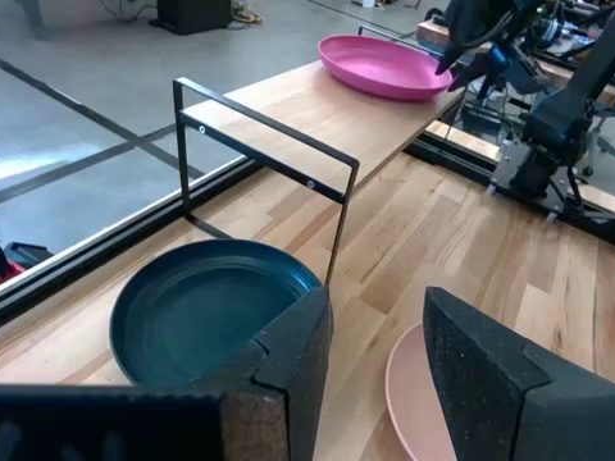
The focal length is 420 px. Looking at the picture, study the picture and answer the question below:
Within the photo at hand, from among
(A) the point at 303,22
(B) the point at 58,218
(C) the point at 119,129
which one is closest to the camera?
(B) the point at 58,218

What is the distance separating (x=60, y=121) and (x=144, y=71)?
0.815 m

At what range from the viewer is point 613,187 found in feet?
8.410

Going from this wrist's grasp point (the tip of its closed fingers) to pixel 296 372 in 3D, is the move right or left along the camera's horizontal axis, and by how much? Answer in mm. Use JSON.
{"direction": "left", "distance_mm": 22}

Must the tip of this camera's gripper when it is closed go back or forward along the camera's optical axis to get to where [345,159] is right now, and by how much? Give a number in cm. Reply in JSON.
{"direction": "forward", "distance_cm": 23.9}

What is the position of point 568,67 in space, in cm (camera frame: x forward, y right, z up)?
(140.8, 93.8, 58.9)

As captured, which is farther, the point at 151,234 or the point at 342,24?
the point at 342,24

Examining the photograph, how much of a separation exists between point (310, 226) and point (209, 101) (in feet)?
0.659

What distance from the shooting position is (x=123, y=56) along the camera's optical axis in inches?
117.64

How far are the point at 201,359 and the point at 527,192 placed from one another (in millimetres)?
577

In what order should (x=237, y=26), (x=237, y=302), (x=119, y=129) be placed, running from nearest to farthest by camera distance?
1. (x=237, y=302)
2. (x=119, y=129)
3. (x=237, y=26)

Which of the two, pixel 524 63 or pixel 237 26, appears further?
pixel 237 26

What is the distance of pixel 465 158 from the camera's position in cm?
74.8

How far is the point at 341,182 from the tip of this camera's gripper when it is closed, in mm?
277

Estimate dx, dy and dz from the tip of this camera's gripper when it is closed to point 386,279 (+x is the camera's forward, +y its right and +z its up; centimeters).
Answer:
(39.3, 7.7, -4.0)

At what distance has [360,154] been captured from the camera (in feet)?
1.385

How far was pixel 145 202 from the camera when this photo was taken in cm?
184.6

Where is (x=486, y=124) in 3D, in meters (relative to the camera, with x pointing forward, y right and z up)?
(2.095, 0.936, 0.553)

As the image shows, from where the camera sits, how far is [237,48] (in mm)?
3451

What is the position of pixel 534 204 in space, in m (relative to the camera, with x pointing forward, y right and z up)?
(0.662, 0.381, 0.044)

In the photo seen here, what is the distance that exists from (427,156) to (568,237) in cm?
27.4

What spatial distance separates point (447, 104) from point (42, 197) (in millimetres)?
1764

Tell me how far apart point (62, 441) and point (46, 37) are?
3.712 meters

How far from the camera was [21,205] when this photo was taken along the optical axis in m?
1.740

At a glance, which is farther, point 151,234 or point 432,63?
point 432,63

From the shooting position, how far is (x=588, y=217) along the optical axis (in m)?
0.643

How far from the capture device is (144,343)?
37.7 cm
